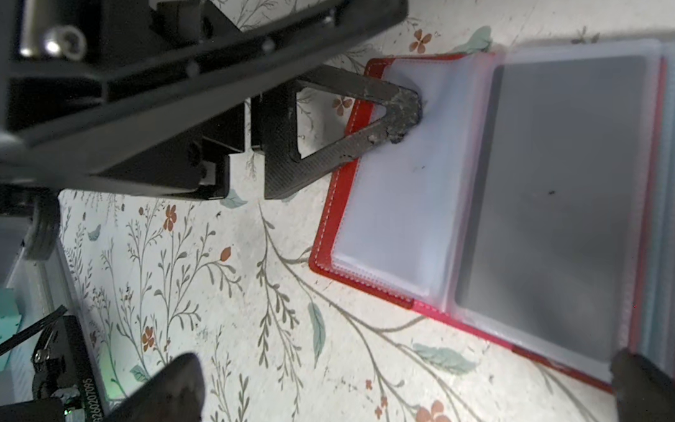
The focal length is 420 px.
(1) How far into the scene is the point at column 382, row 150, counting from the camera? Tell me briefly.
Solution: That's 19.4cm.
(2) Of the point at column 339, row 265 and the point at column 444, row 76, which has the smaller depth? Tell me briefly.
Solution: The point at column 444, row 76 is closer to the camera.
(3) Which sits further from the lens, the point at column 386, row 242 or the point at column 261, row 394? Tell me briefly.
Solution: The point at column 261, row 394, it's more distant.
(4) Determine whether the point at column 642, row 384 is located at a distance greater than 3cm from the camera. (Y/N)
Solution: Y
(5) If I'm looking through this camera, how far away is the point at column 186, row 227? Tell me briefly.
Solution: Maybe 32.2cm.
